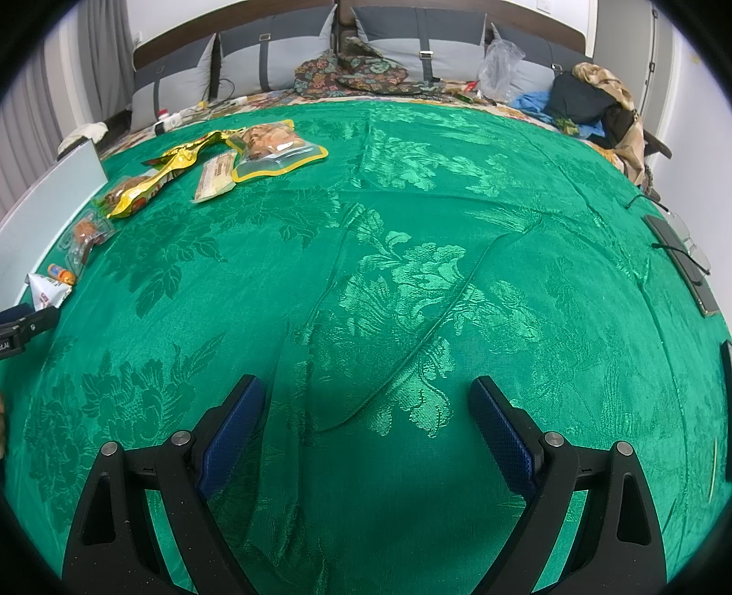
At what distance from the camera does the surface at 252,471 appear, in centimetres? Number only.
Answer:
9.5
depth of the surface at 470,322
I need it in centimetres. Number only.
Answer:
13.6
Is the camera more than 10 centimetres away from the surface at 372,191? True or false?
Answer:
True.
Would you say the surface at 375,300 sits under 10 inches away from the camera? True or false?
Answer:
True.
